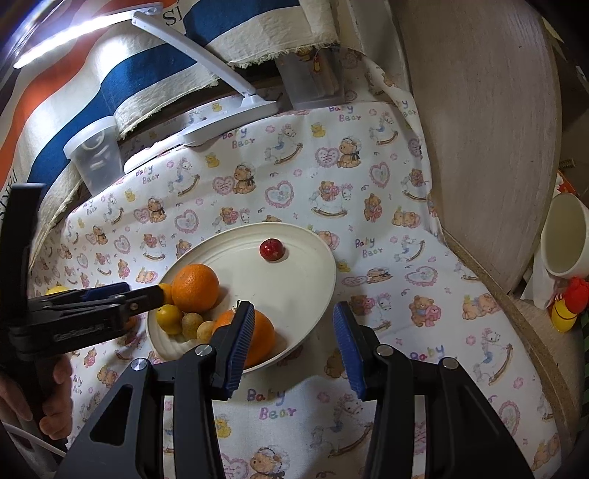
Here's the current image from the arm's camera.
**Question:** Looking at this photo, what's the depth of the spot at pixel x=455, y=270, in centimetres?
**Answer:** 19 centimetres

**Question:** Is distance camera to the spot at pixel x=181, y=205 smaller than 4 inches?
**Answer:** nope

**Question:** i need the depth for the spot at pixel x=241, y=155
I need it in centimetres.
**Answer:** 25 centimetres

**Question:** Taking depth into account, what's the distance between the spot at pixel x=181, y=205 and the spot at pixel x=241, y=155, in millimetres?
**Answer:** 105 millimetres

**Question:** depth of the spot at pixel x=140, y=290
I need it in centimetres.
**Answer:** 15 centimetres

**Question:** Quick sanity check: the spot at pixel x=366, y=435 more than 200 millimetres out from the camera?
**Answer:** nope

